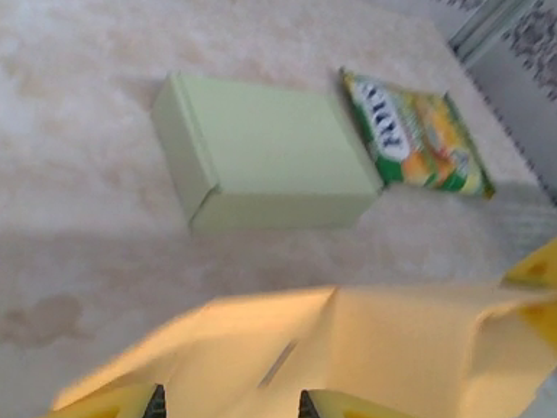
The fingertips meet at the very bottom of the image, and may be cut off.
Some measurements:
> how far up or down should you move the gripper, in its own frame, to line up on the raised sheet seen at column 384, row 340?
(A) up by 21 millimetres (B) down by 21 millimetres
B
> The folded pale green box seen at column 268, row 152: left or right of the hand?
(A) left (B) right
B
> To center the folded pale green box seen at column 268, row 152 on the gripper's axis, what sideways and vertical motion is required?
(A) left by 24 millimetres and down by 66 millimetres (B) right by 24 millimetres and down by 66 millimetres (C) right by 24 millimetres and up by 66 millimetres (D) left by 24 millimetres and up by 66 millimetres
B
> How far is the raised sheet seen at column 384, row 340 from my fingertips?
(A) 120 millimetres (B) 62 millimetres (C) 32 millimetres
B
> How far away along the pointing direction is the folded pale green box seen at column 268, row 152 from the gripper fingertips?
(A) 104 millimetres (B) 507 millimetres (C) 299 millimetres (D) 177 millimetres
C
